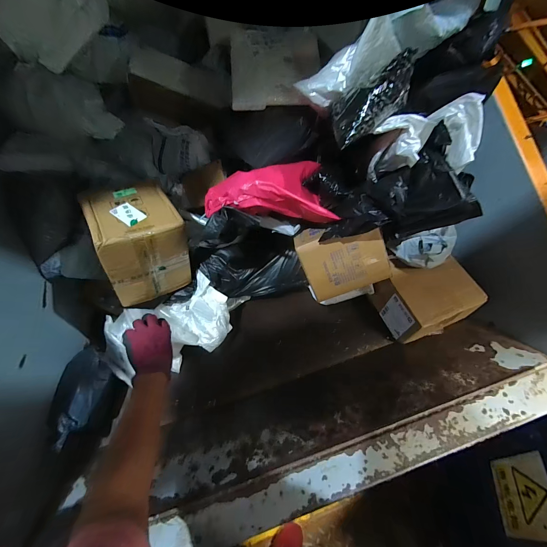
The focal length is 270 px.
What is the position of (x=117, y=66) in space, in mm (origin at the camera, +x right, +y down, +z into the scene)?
(-360, -480, 623)

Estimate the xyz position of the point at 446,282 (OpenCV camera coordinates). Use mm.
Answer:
(373, 19, 581)

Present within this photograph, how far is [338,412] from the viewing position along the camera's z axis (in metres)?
0.522

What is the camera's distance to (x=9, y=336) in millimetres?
516

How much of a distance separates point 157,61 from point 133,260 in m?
0.502

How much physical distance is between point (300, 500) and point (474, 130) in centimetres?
64.4

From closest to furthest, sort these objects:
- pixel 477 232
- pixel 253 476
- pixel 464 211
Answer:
pixel 464 211
pixel 253 476
pixel 477 232

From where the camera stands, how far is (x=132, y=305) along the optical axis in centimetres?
61.7

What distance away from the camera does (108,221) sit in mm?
497

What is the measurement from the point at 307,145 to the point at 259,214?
0.183 meters

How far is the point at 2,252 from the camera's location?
55.7 centimetres

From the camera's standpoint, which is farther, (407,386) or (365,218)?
(407,386)

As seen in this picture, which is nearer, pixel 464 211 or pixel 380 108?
pixel 380 108

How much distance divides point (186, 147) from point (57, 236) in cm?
34.9

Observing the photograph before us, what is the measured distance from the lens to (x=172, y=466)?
1.634 ft

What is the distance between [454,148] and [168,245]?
21.05 inches

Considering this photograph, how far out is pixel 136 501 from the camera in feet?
1.070

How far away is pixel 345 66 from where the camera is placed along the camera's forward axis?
40.2 cm

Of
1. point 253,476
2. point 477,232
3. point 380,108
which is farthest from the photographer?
point 477,232

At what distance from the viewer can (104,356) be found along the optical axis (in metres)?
0.635

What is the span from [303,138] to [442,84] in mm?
246

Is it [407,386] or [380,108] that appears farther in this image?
[407,386]

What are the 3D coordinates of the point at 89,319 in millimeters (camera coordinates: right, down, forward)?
(-532, 132, 778)
